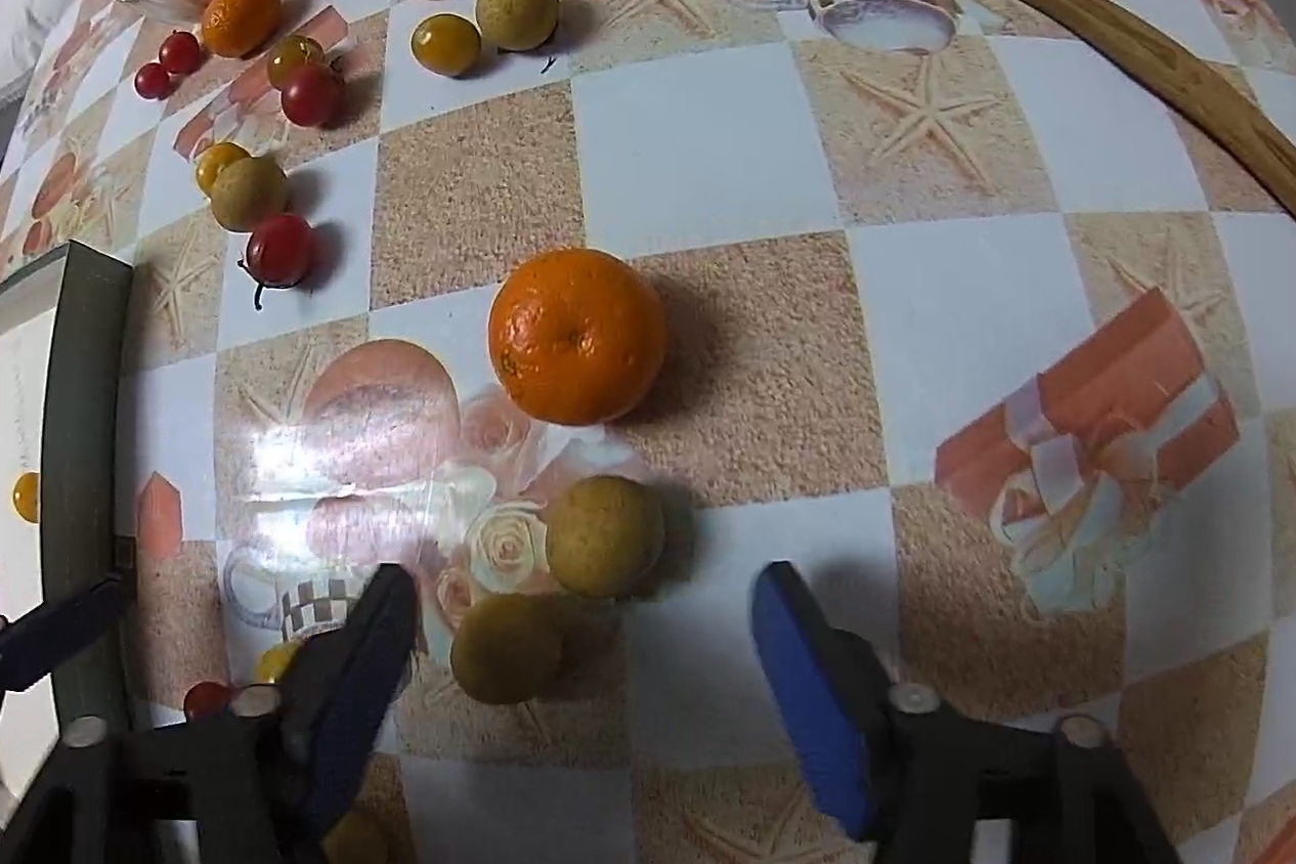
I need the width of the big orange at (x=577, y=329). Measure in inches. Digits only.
1.5
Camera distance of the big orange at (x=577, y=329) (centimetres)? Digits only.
12.5
